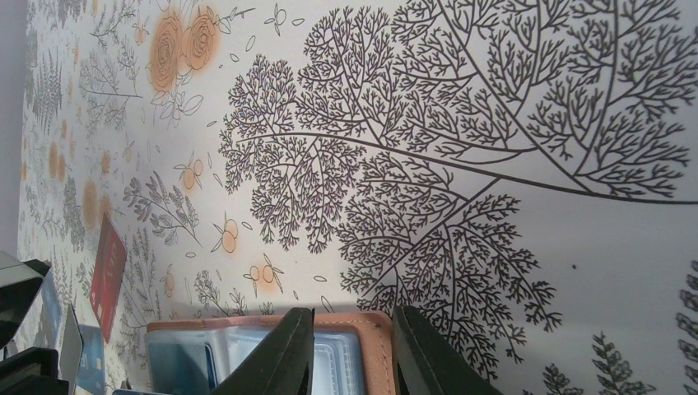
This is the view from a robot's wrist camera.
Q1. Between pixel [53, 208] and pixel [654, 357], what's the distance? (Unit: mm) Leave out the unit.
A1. 491

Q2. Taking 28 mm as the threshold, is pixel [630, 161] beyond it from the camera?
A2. Yes

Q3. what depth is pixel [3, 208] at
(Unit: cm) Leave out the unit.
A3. 53.3

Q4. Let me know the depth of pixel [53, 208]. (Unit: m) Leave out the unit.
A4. 0.378

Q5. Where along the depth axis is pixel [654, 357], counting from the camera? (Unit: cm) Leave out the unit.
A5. 6.4

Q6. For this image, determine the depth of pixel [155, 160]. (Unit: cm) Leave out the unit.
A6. 20.6

